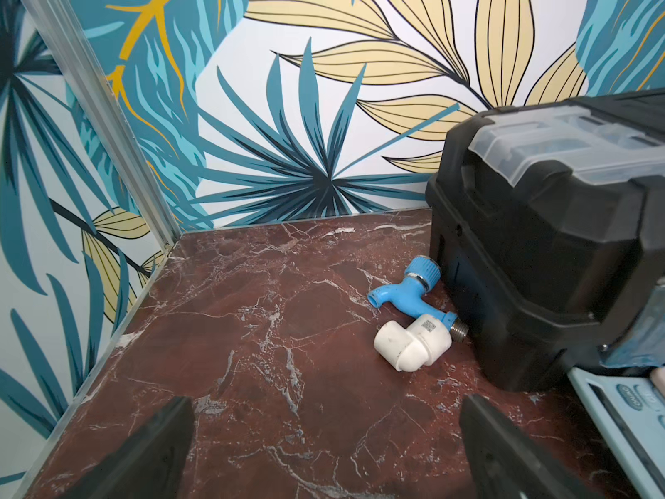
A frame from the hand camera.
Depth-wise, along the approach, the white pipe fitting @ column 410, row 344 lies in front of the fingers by 13.3 cm.
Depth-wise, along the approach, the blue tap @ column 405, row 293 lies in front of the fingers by 20.1 cm.
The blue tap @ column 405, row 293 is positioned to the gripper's right.
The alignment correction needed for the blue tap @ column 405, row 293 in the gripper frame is 9.2 cm to the right and 9.9 cm down.
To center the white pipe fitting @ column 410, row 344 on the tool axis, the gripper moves 8.0 cm to the right and 10.5 cm down.
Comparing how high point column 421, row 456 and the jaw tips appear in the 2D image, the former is lower.
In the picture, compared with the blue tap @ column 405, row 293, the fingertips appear lower.
